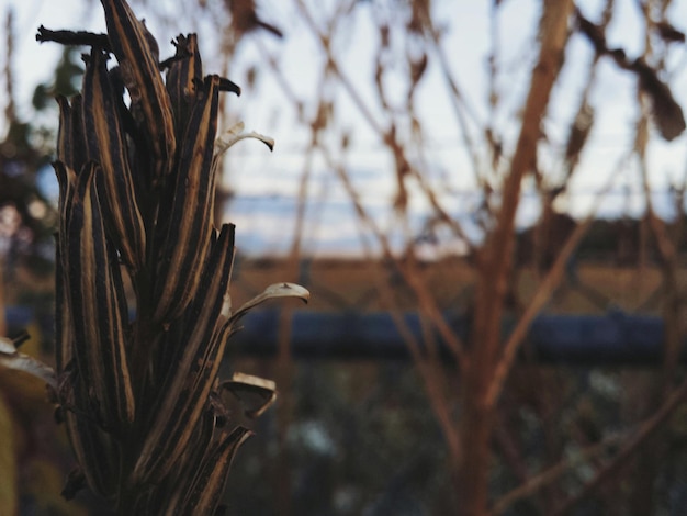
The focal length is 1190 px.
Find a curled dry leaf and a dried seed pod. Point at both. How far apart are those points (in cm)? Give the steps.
Curled dry leaf: at (273, 294), depth ≈ 14.4 cm
Dried seed pod: at (98, 305), depth ≈ 13.6 cm
Offset across the image ≈ 2.0 cm
Depth offset = 14.4 - 13.6 = 0.8 cm
Total distance = √(offset across the image² + depth offset²) = √(2.0² + 0.8²) = 2.2 cm
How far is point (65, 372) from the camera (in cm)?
14.4
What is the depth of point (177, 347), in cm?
14.2
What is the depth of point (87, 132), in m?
0.139
